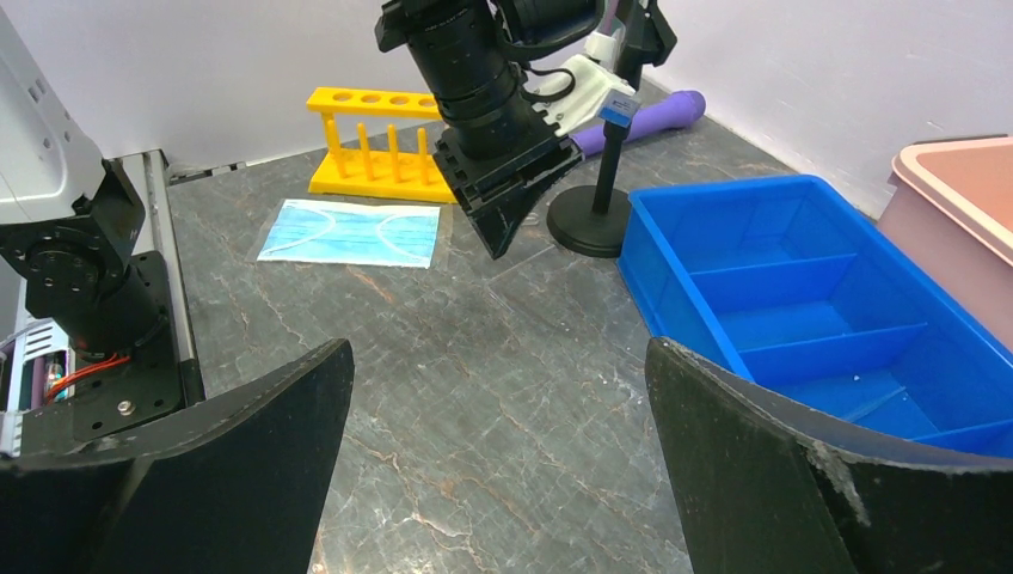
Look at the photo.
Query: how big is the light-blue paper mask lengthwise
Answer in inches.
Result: 6.8
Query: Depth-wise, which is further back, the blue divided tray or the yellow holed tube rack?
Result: yellow holed tube rack
